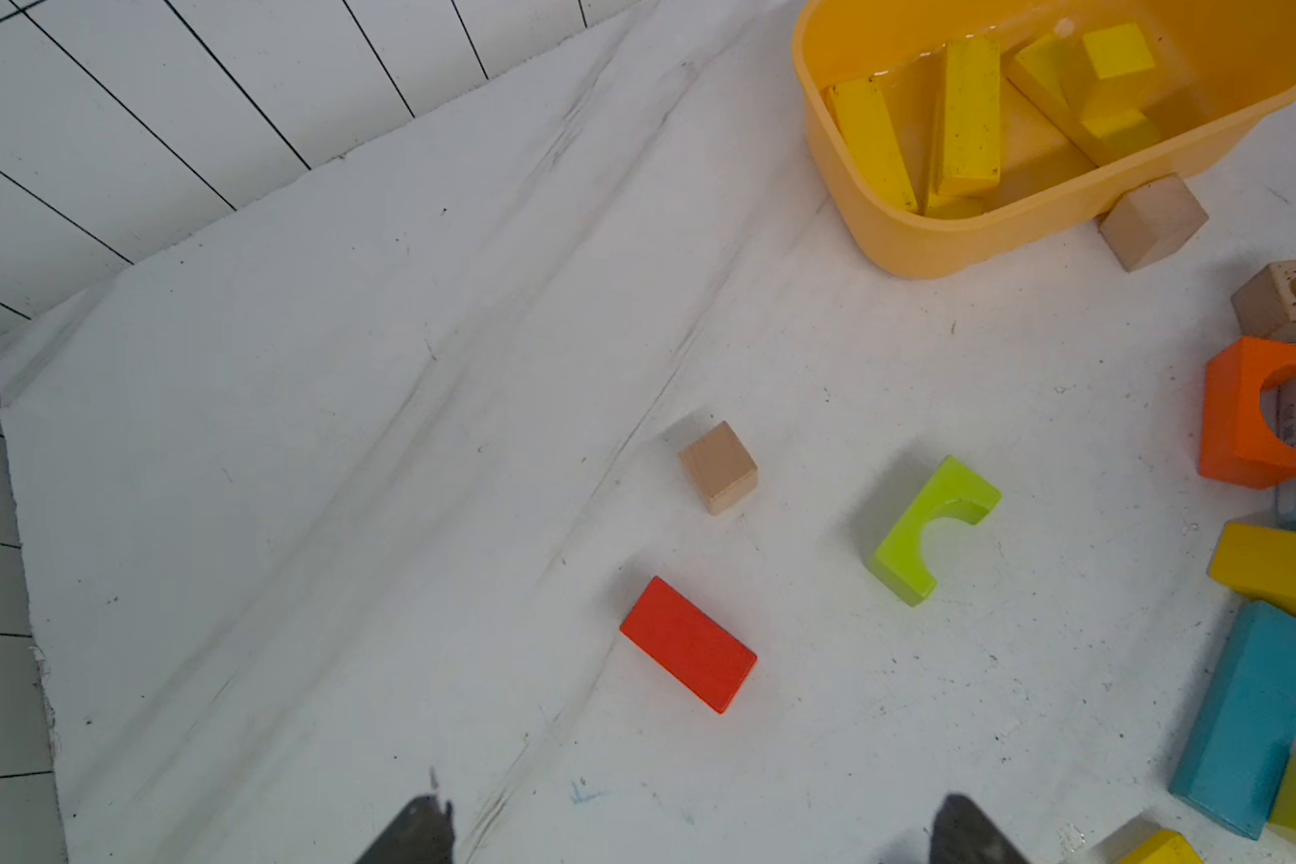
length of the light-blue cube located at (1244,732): 9.1 centimetres
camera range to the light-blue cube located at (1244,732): 28.5 centimetres
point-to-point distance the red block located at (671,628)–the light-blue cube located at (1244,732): 24.6 centimetres
